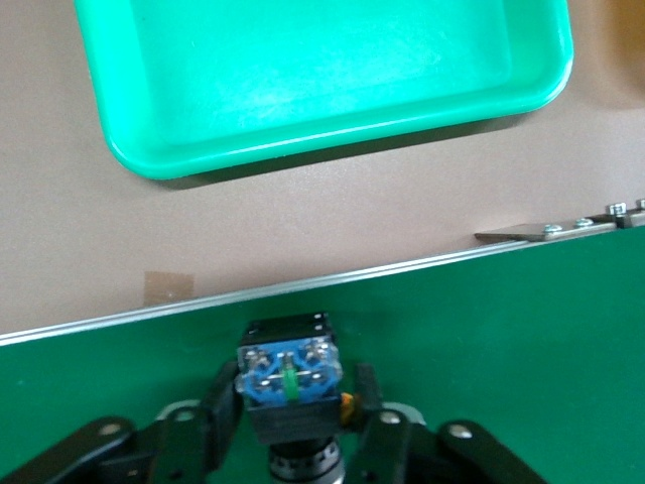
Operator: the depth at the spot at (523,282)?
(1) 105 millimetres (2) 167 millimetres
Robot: 2
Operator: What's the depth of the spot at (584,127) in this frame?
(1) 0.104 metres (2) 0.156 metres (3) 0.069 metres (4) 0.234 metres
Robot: 4
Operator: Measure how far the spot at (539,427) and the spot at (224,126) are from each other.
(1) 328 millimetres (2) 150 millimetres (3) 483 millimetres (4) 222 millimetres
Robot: 4
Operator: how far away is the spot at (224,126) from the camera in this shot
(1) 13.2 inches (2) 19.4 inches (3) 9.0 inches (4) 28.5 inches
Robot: 3
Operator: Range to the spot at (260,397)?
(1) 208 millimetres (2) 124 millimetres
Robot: 2
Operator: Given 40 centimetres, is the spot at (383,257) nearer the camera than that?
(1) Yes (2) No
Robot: 1
